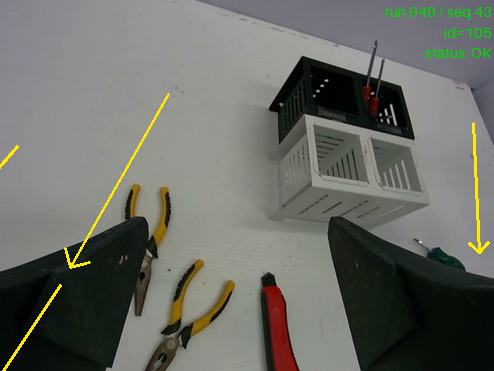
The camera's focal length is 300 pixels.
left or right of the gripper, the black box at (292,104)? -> right
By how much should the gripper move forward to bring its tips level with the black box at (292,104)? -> 32.3 cm
